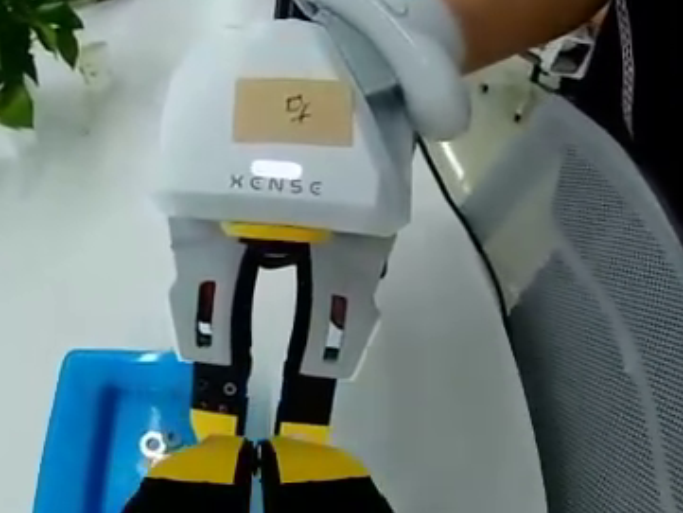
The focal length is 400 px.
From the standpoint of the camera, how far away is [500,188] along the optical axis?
0.377 metres

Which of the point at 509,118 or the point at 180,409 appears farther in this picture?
the point at 509,118

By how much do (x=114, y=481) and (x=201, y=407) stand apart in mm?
152

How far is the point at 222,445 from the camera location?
0.101 meters

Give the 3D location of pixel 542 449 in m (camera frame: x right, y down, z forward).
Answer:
(0.193, 0.170, 0.303)

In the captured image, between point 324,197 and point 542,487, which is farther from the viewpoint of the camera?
point 542,487

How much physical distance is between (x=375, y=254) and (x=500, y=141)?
1968 mm

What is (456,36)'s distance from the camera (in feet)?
0.284

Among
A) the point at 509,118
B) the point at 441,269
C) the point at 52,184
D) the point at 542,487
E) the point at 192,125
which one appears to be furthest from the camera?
the point at 509,118

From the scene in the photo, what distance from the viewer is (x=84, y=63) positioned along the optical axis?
20.88 inches

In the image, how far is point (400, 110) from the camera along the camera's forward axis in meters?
0.100

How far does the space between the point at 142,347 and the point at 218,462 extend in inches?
9.45

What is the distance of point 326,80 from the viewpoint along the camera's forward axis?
8.2cm

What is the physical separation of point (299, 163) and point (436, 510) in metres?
0.252

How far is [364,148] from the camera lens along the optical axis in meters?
0.084

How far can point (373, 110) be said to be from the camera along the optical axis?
94 millimetres

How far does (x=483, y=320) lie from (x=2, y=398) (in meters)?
0.423

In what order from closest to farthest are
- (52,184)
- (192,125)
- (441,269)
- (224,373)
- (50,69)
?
(192,125)
(224,373)
(441,269)
(52,184)
(50,69)

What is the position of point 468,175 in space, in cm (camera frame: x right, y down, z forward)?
(56.0, -34.4, 165.7)

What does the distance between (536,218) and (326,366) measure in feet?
0.981

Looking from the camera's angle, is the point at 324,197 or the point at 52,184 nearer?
the point at 324,197

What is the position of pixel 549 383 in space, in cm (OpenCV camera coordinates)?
(19.8, 11.3, 32.2)

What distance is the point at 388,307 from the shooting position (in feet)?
1.085
